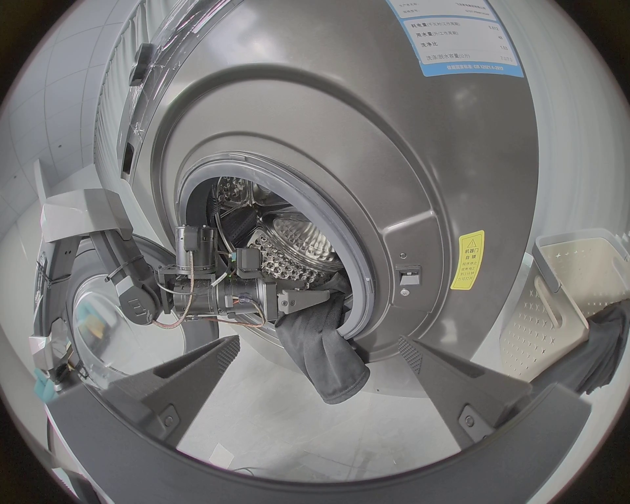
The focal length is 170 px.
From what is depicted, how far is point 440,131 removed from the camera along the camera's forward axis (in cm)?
6.7

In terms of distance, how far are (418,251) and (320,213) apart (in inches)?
3.20

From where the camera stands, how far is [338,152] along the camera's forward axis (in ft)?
0.33

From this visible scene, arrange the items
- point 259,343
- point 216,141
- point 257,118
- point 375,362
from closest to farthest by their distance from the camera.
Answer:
point 257,118
point 216,141
point 375,362
point 259,343

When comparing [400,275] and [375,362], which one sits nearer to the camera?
[400,275]

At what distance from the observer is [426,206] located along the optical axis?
0.318 ft

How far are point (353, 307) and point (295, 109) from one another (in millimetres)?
193

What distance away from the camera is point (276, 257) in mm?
544

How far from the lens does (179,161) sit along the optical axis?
16.1cm

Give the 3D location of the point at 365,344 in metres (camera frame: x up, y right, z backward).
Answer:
(-0.140, 0.074, -0.231)

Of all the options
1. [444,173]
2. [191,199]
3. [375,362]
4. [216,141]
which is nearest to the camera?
[444,173]

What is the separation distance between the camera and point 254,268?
0.21 m

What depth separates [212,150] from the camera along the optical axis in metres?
0.14

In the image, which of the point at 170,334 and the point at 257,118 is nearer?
the point at 257,118

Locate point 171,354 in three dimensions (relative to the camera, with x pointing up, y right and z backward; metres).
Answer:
(-0.250, -0.347, -0.293)

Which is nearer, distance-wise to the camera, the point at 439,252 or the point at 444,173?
the point at 444,173

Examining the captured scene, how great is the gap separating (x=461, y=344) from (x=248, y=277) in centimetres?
28.1

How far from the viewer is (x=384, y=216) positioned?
116 mm

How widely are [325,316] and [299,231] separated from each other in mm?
339

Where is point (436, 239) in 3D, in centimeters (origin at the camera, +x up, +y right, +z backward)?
(0.9, 8.6, -10.5)

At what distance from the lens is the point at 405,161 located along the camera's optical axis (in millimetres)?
86

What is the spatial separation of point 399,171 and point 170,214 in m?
0.34

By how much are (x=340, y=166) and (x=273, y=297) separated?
0.17m
